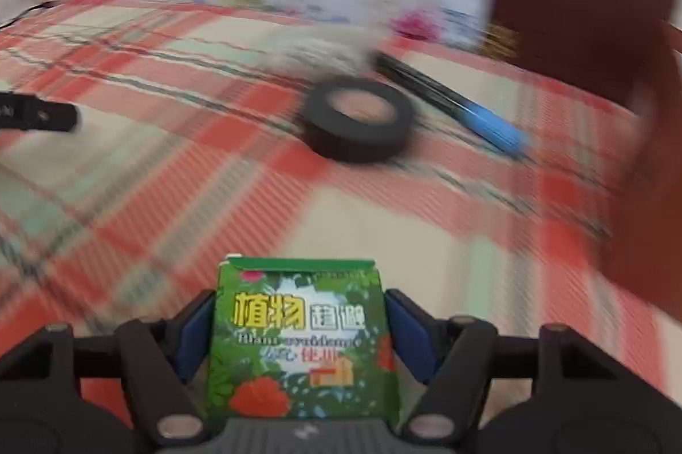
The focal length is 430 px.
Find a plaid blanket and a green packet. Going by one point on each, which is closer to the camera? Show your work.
Plaid blanket: at (99, 226), depth ≈ 18.3 cm
Green packet: at (299, 330), depth ≈ 11.4 cm
Depths: 11.4 < 18.3
Closer: green packet
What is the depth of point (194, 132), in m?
0.245
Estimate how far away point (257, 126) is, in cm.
25.4
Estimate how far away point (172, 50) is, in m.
0.339
